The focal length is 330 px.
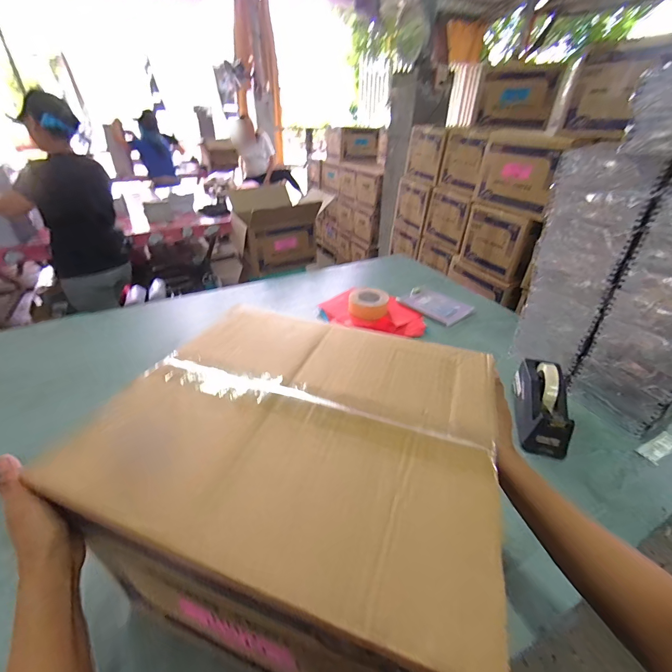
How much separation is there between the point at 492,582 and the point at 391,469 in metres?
0.104

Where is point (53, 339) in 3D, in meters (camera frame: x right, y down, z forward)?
(-0.829, 0.010, 0.976)

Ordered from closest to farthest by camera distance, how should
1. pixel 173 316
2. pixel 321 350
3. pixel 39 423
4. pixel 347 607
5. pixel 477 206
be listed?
pixel 347 607
pixel 321 350
pixel 39 423
pixel 173 316
pixel 477 206

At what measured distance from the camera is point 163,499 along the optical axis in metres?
0.280

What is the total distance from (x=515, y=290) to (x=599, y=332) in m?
1.076

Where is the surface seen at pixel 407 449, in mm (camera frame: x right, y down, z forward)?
(68, 108, 315)

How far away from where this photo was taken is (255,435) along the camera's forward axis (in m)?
0.330

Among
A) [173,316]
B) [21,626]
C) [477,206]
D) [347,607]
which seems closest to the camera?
[347,607]

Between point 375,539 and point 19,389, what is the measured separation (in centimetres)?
103.2

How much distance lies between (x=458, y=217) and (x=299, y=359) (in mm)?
1899

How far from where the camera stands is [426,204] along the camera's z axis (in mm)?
2239

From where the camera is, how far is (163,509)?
0.273 metres

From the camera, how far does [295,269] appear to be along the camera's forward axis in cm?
216.3

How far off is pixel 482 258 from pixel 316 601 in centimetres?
187.4

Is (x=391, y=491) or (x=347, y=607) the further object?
(x=391, y=491)

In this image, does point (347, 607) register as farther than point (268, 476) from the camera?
No

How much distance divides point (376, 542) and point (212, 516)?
13.2cm

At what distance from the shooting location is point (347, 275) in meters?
1.435

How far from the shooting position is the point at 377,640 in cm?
20.6

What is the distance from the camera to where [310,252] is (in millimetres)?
2143

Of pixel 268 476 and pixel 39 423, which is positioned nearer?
pixel 268 476

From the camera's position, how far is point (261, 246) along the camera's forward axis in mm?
1963

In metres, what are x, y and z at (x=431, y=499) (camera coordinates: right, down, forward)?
(0.080, 0.137, 0.278)
